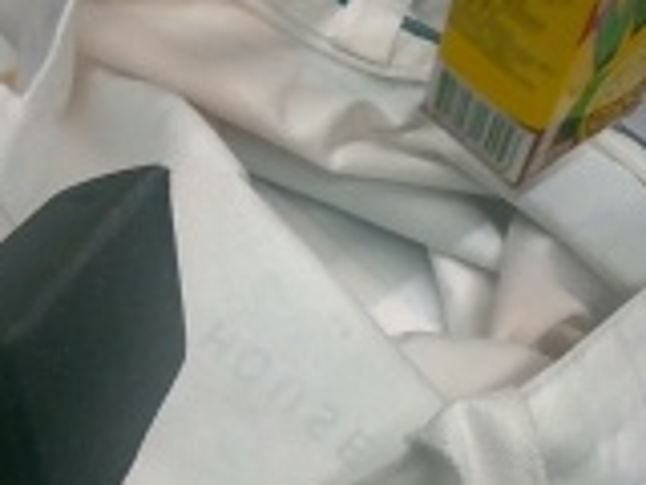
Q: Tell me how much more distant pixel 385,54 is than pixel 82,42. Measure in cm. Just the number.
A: 5.5
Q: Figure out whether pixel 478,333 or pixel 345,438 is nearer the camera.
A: pixel 345,438
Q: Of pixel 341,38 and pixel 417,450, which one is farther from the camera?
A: pixel 341,38
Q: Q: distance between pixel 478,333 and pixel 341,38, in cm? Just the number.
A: 13.2
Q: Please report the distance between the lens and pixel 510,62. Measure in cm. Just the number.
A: 22.8
